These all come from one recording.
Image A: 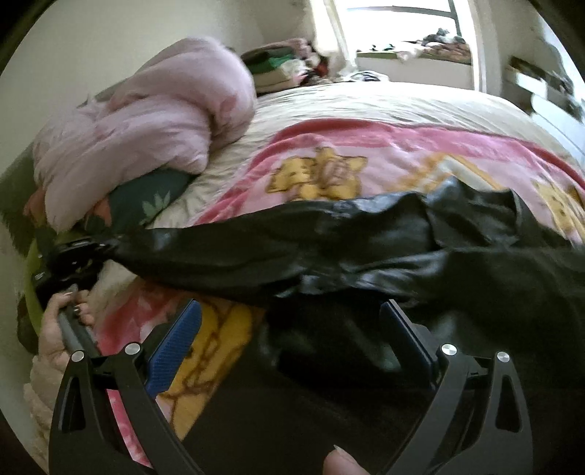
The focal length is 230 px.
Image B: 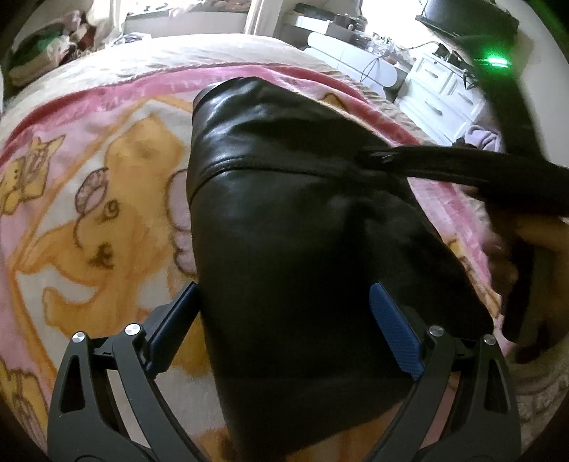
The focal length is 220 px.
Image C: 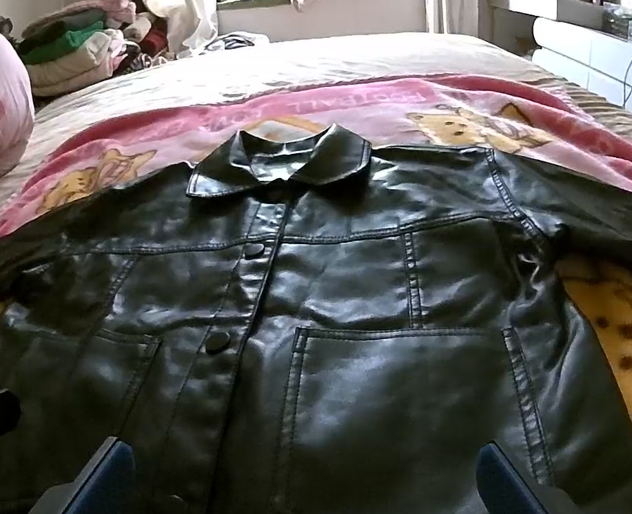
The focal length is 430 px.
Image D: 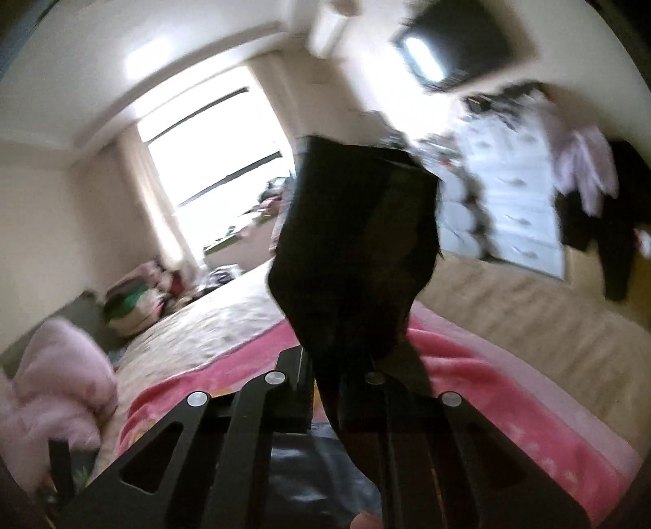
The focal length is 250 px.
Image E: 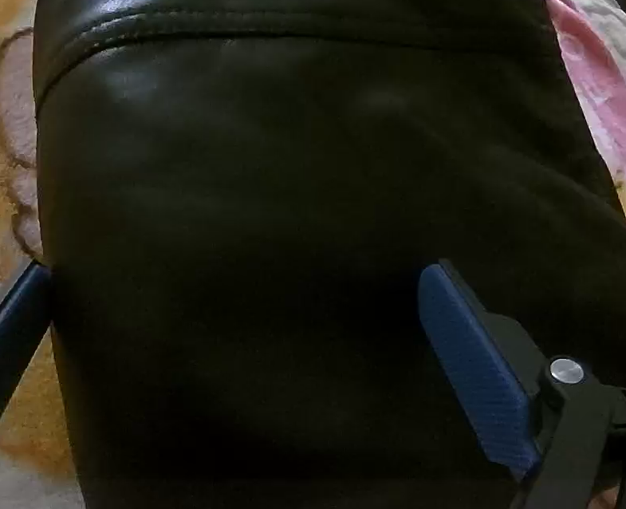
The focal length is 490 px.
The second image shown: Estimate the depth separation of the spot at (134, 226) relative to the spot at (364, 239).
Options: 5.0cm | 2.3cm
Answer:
5.0cm
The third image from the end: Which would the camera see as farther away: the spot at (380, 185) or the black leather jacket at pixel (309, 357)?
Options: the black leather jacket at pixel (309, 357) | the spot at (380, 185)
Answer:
the spot at (380, 185)
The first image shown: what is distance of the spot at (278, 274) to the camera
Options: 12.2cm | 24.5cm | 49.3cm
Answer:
24.5cm
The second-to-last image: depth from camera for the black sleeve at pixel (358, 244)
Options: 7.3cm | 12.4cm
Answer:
7.3cm
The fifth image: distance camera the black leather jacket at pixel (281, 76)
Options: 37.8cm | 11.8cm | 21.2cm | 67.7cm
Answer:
11.8cm
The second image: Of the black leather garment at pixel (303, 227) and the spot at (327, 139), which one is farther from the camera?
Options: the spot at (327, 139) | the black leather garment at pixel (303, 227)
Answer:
the spot at (327, 139)
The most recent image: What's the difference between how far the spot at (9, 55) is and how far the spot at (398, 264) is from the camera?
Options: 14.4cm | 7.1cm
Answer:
7.1cm
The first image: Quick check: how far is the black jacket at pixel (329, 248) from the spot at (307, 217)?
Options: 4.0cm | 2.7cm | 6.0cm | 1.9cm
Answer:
6.0cm
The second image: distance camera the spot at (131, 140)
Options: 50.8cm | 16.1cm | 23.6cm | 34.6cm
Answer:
23.6cm
